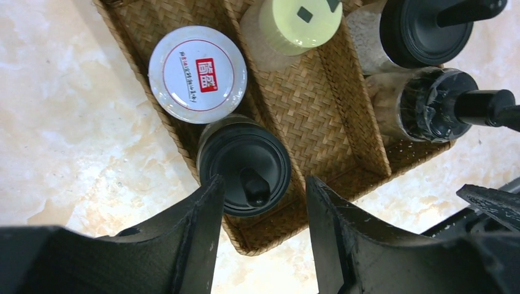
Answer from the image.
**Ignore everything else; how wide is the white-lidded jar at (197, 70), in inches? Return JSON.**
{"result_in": 2.4}

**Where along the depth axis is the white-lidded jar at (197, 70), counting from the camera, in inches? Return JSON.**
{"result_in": 6.6}

